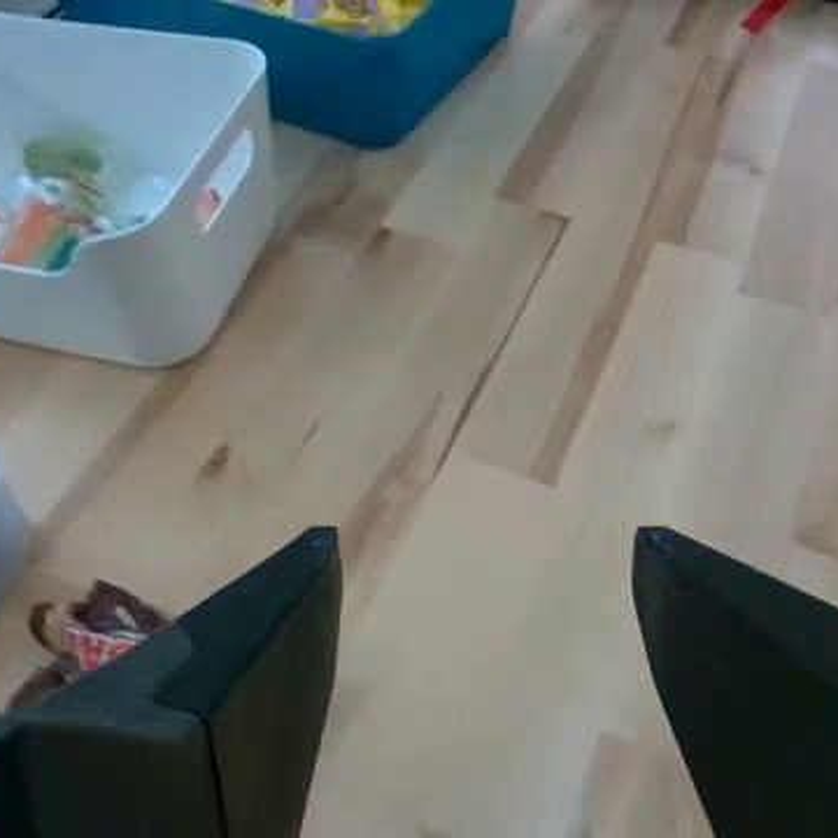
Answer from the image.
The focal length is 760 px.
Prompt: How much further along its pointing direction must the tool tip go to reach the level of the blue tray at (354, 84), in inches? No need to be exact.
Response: 13

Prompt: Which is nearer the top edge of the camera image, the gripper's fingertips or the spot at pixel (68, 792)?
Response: the gripper's fingertips

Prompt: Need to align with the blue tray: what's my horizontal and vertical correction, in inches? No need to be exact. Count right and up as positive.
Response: -2, +3

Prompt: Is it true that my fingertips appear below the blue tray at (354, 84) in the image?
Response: yes

